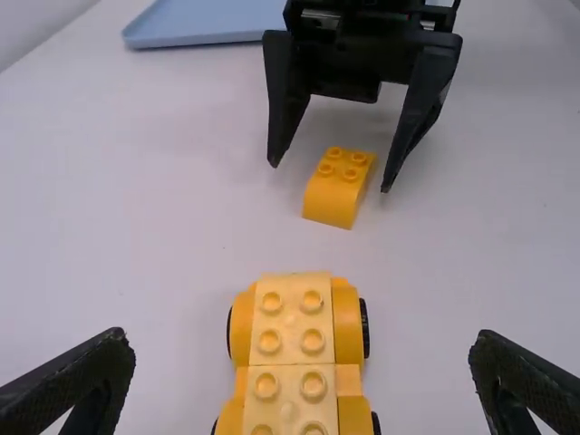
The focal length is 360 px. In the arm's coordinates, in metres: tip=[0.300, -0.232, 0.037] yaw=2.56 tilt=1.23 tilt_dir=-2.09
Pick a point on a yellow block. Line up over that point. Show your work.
Yellow block: at (291, 399)
Spot straight below the gripper: (316, 393)
Gap right in the image ≈ -0.009 m
Gap up in the image ≈ -0.001 m
Image right, in the arm's axes = (cos(yaw), sin(yaw)) = (cos(2.56), sin(2.56)) = (-0.836, 0.549)
Image up, in the arm's axes = (-sin(yaw), cos(yaw)) = (-0.549, -0.836)
Move = gap right × image right + gap up × image up = -0.009 × (-0.836, 0.549) + (-0.001) × (-0.549, -0.836) = (0.008, -0.004) m
Goal = tip + move = (0.300, -0.232) + (0.008, -0.004) = (0.308, -0.236) m
Distance to move = √(0.008² + (-0.004)²) = 0.009 m
Lined up already (within 0.02 m)? 0.009 < 0.02, so yes
